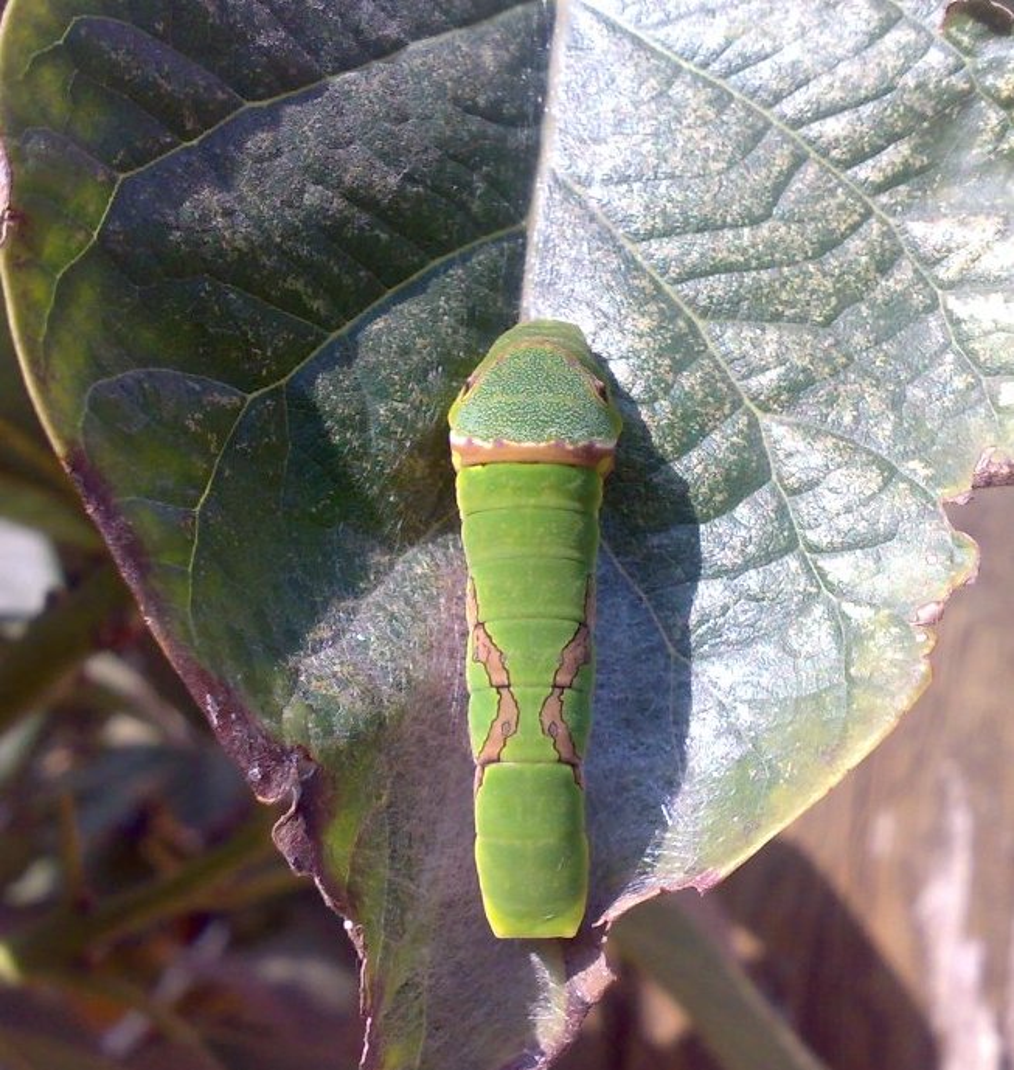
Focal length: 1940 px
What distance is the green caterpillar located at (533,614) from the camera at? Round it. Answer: 13 cm
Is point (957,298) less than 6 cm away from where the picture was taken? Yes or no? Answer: No
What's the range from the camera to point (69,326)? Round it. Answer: 12 cm
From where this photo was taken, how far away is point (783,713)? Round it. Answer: 13 cm
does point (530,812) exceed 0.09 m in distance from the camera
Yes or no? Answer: Yes
